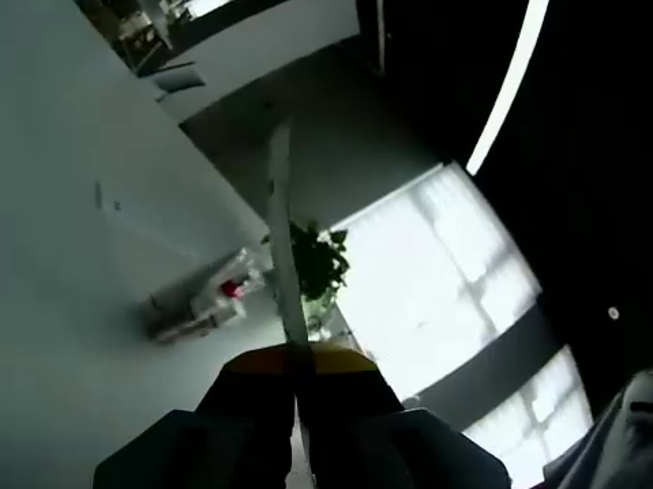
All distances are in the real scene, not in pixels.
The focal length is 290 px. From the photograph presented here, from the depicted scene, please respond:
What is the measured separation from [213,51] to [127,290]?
8.654ft

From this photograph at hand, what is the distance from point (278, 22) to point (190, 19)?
3.845 feet

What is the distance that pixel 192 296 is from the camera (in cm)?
31.7

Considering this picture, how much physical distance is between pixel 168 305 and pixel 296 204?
2.551 meters

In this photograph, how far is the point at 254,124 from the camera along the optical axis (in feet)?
10.052

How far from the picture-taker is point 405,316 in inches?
99.05

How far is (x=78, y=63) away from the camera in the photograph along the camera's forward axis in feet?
1.094

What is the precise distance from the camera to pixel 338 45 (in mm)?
3297

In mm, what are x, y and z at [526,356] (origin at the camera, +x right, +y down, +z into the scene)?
(2004, 1167, 2222)

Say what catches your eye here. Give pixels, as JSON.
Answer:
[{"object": "thin strip", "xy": [286, 240]}]

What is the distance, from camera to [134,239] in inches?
15.45

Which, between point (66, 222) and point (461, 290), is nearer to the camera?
point (66, 222)

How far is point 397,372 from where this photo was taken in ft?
7.790

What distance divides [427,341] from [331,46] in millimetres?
3790

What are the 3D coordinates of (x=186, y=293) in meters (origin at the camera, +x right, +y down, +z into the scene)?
(-0.167, 0.063, 0.317)

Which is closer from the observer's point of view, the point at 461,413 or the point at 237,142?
the point at 461,413

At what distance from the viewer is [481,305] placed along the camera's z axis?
8.027 feet

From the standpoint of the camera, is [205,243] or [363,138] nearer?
[205,243]
